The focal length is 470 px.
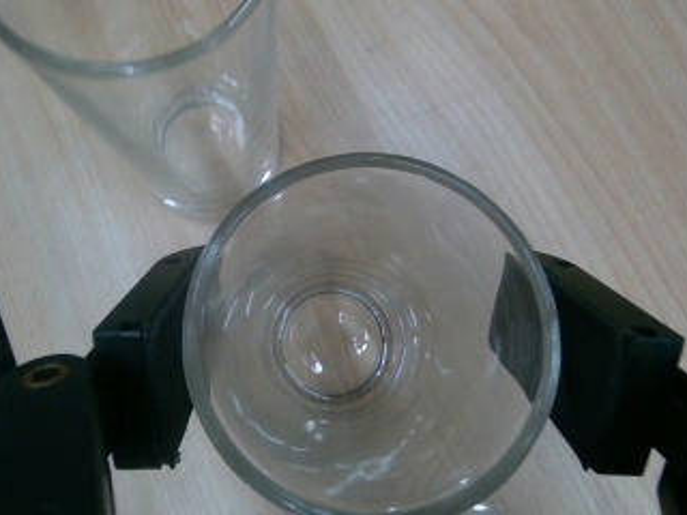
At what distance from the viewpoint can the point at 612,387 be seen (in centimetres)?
7.3

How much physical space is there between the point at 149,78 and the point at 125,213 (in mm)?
114

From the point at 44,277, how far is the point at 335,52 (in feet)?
0.515

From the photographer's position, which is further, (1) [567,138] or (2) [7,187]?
(1) [567,138]

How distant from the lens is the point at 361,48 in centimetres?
21.2

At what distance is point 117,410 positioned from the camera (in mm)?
70

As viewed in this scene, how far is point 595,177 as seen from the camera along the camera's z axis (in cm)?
21.1

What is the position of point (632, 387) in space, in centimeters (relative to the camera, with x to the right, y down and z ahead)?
(4.3, 1.9, 7.2)

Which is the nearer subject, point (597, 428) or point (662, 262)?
point (597, 428)

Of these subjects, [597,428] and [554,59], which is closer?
[597,428]

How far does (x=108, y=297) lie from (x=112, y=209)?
3.6 cm

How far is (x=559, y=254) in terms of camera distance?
0.663 feet

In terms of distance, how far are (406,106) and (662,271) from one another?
0.129m

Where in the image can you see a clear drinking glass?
(372, 340)

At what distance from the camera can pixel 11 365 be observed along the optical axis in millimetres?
191

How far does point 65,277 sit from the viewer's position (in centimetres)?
17.9

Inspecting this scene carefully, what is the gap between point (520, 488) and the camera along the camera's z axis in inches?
7.15

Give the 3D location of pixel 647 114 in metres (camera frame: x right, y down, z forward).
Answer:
(0.137, -0.065, 0.220)
